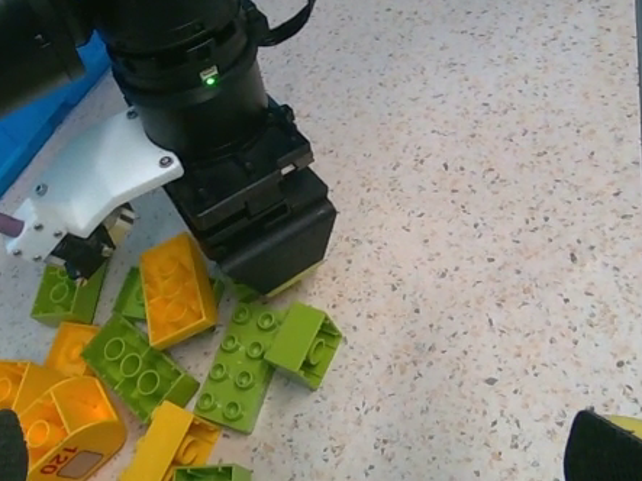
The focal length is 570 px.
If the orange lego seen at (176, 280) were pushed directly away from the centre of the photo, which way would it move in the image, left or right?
Left
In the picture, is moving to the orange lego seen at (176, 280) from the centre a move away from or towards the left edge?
Towards
